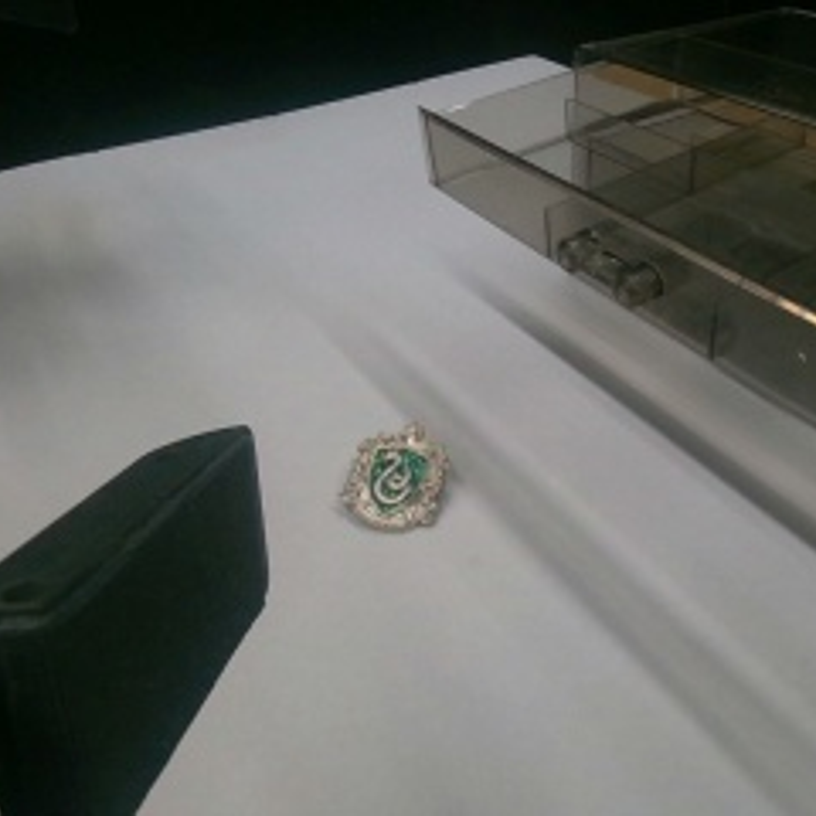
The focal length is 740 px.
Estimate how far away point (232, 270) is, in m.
0.379
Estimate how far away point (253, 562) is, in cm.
8.6
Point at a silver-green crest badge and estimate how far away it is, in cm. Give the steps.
Pixel: (396, 470)
Edge pixels: (380, 529), (418, 427)
Size in pixels = sqrt((418 - 380)^2 + (529 - 427)^2) = 109 px
Actual size: about 3.8 cm
Depth = focal length * actual size / size in pixels = 740 * 3.8 / 109 = 25.8 cm
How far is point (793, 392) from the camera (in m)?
0.175
